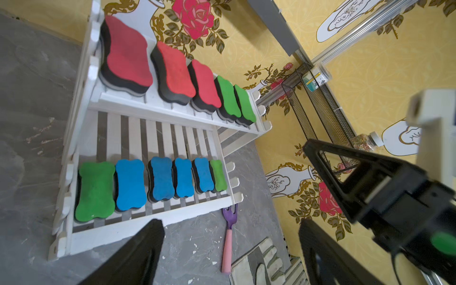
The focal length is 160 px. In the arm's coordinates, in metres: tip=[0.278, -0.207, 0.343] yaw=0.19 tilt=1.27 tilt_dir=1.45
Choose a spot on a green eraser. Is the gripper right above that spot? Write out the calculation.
Green eraser: at (95, 205)
Where the gripper would land: (97, 258)
Error right in the image ≈ -0.051 m
Error up in the image ≈ 0.042 m
Image right, in the arm's axes = (cos(yaw), sin(yaw)) = (cos(0.19), sin(0.19)) = (0.982, 0.189)
Image up, in the arm's axes = (-sin(yaw), cos(yaw)) = (-0.189, 0.982)
Move = error right × image right + error up × image up = -0.051 × (0.982, 0.189) + 0.042 × (-0.189, 0.982) = (-0.058, 0.032) m
Goal = tip + move = (0.278, -0.207) + (-0.058, 0.032) = (0.220, -0.175) m
Distance to move = √((-0.058)² + 0.032²) = 0.066 m
Lined up (within 0.02 m)? 0.066 ≥ 0.02, so no
